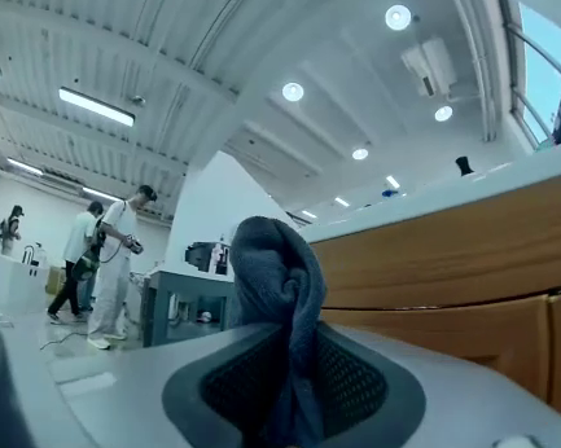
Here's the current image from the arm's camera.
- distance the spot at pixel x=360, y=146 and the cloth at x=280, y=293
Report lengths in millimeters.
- Just about 8160 millimeters.
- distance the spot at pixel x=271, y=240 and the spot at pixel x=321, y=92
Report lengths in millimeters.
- Just about 6476 millimeters.
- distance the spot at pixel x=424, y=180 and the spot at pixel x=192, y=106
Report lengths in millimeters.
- Just about 6569 millimeters.
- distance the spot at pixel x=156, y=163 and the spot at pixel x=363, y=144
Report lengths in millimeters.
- Just about 6828 millimeters.
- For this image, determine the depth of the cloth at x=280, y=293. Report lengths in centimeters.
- Its depth is about 10.1 centimeters.
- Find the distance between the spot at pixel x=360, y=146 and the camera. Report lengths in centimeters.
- Maybe 699.0 centimeters.
